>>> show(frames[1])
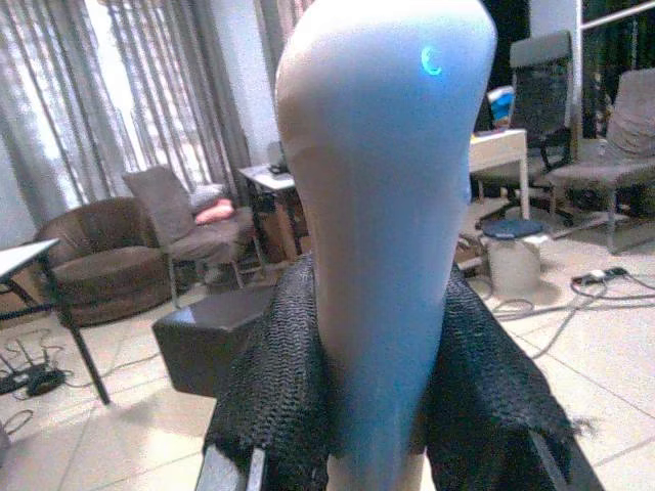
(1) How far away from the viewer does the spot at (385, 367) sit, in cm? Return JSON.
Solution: {"answer_cm": 6.2}
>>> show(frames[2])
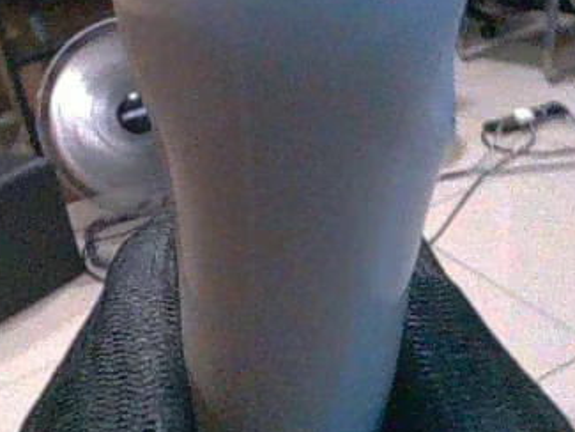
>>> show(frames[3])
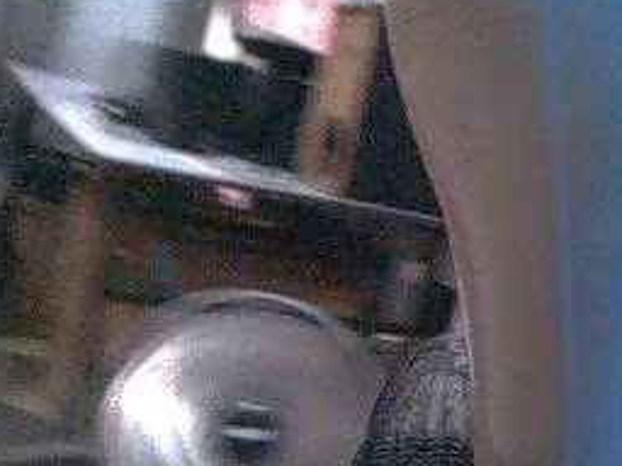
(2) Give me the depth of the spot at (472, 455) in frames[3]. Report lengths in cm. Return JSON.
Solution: {"answer_cm": 6.4}
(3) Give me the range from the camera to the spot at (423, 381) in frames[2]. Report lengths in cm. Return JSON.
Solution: {"answer_cm": 6.5}
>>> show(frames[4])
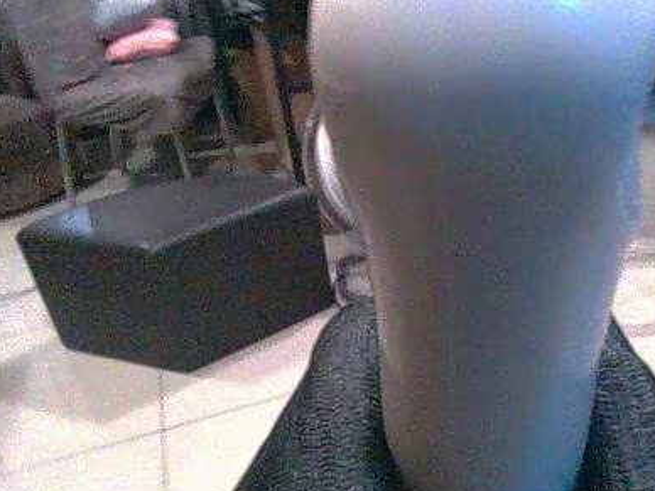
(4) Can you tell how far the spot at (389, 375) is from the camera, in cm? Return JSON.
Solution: {"answer_cm": 6.0}
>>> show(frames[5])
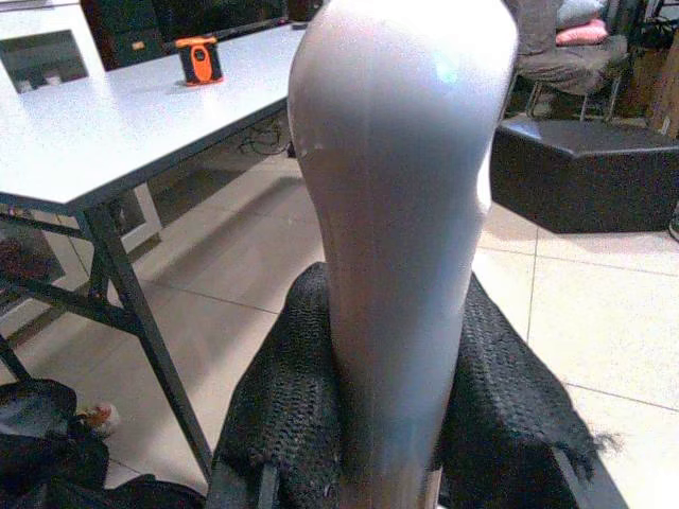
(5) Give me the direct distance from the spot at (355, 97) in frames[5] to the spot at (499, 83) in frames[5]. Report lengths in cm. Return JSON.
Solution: {"answer_cm": 2.3}
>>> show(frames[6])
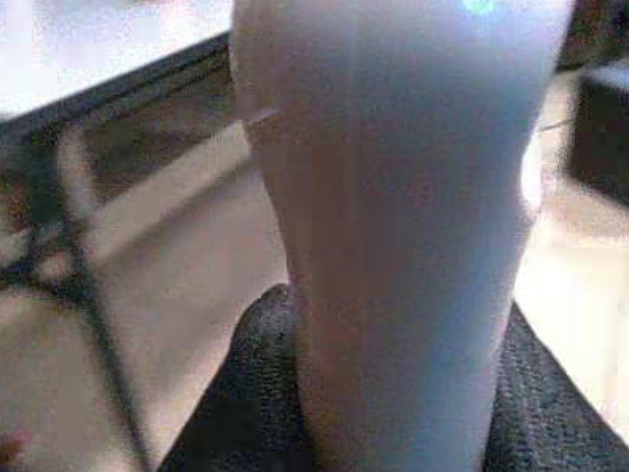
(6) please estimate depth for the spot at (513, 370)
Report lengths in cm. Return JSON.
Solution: {"answer_cm": 6.7}
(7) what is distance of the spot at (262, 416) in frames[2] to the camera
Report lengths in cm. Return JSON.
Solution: {"answer_cm": 6.0}
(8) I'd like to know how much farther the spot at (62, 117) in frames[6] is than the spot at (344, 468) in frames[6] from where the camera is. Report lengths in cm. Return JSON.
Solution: {"answer_cm": 50.4}
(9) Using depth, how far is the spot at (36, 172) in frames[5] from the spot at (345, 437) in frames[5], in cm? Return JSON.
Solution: {"answer_cm": 56.8}
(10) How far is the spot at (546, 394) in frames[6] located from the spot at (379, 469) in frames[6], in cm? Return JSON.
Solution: {"answer_cm": 1.9}
